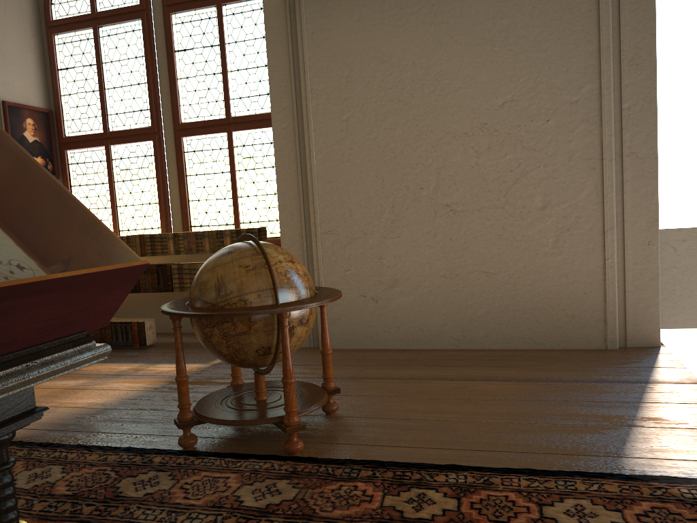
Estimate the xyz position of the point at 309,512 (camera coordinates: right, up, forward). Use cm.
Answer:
(-20, -123, 310)

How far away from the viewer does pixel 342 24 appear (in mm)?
6529

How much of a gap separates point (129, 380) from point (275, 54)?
3904 mm

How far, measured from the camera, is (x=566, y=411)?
442 cm

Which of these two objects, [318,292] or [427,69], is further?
[427,69]

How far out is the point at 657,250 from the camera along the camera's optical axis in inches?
236

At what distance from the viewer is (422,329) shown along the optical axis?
262 inches

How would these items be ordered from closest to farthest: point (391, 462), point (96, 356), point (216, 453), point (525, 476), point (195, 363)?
point (96, 356) < point (525, 476) < point (391, 462) < point (216, 453) < point (195, 363)

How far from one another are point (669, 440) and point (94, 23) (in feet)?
27.9

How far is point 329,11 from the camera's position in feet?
21.5

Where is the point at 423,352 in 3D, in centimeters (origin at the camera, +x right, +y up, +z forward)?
(80, -85, 651)

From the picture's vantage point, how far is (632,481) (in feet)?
10.5

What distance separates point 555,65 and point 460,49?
96cm

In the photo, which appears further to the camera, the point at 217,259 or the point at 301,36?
the point at 301,36

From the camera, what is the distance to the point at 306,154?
22.3ft

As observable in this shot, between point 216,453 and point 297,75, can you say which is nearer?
point 216,453

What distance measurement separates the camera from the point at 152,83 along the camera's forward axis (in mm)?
8270

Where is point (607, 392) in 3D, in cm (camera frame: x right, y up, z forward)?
(205, -94, 477)

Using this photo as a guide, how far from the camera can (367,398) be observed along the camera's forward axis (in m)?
5.02

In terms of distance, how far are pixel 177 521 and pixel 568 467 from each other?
2.18m

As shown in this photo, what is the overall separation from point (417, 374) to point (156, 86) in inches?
216

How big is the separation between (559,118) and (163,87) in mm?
5290

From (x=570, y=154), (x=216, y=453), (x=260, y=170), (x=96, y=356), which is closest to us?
(x=96, y=356)
